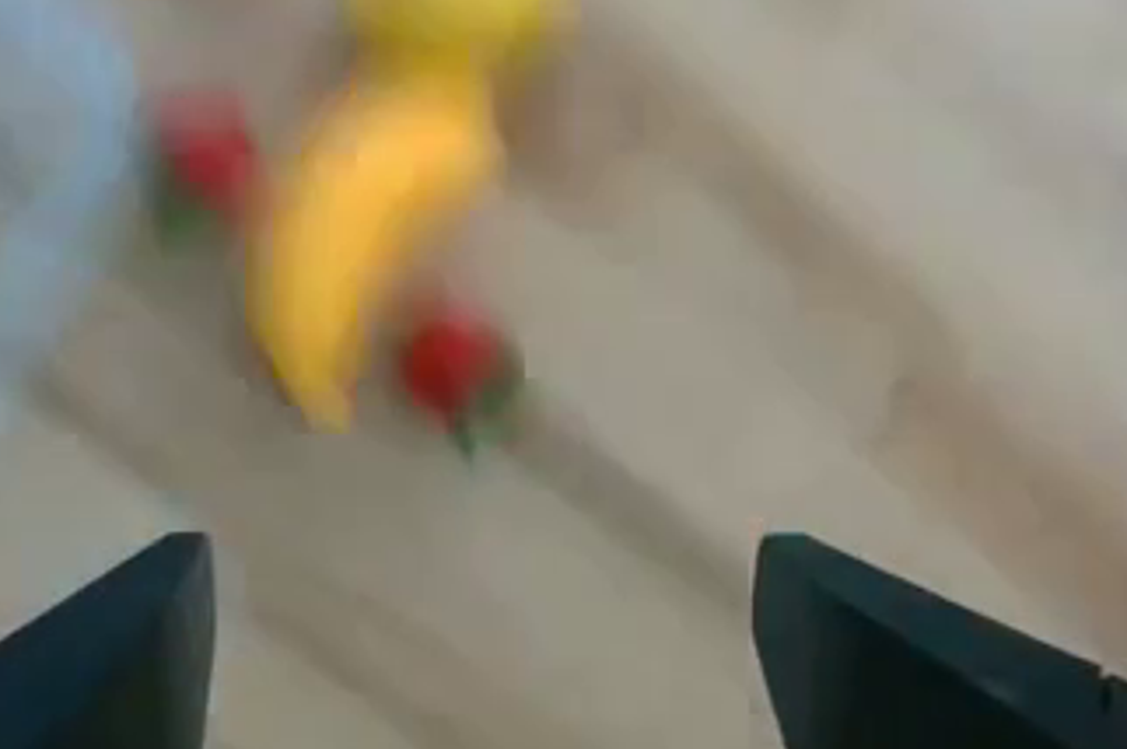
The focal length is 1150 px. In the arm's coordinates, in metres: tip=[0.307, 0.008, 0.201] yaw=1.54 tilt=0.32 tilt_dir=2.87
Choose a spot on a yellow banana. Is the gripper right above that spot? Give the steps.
Yellow banana: pixel (341, 236)
Where the gripper would land: (384, 421)
Gap right in the picture ≈ -0.014 m
Gap up in the picture ≈ 0.050 m
Picture right, in the arm's axes = (cos(yaw), sin(yaw)) = (cos(1.54), sin(1.54)) = (0.031, 1.000)
Picture up, in the arm's axes = (-sin(yaw), cos(yaw)) = (-1.000, 0.031)
Move = gap right × picture right + gap up × picture up = -0.014 × (0.031, 1.000) + 0.050 × (-1.000, 0.031) = (-0.050, -0.012) m
New position = tip + move = (0.307, 0.008) + (-0.050, -0.012) = (0.257, -0.004) m
Length of the move = √((-0.050)² + (-0.012)²) = 0.051 m
Lined up (within 0.02 m)? 0.051 ≥ 0.02, so no
